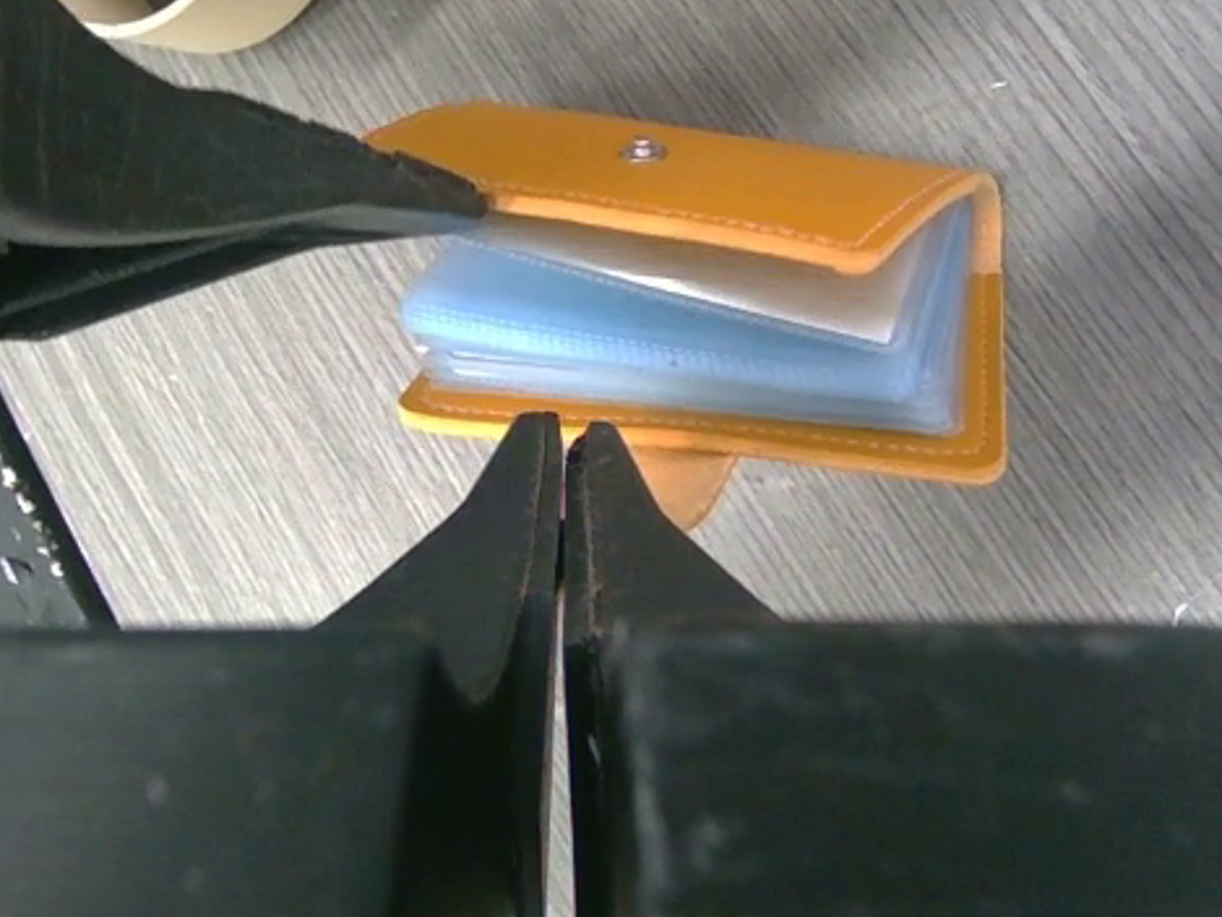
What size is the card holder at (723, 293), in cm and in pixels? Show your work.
Physical size ≈ 9.9 cm
Edge pixels: (437, 265), (1002, 321)
Size in pixels = √((1002 - 437)² + (321 - 265)²) = 568 px
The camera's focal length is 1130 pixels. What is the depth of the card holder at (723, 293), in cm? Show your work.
Distance = focal length × physical size / size in pixels = 1130 × 9.9 / 568 = 19.7 cm
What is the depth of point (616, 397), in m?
0.190
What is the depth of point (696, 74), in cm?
24.6
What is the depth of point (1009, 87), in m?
0.223
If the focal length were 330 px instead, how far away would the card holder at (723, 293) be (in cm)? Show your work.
Distance = focal length × physical size / size in pixels = 330 × 9.9 / 568 = 5.8 cm
